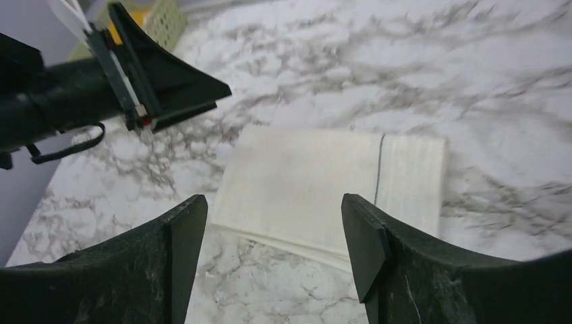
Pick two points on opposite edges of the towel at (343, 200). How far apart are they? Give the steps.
Actual size ≈ 30.8 cm
Opposite edges: (218, 191), (440, 208)
Apparent size = √((440 - 218)² + (208 - 191)²) = 223 px
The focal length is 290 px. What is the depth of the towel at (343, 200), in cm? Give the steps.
Distance = focal length · actual size / apparent size = 290 · 30.8 / 223 = 40.1 cm
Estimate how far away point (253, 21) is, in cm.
58.9
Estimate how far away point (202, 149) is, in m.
0.504
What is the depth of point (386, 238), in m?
0.090
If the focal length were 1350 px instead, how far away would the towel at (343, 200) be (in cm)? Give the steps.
Distance = focal length · actual size / apparent size = 1350 · 30.8 / 223 = 186.5 cm
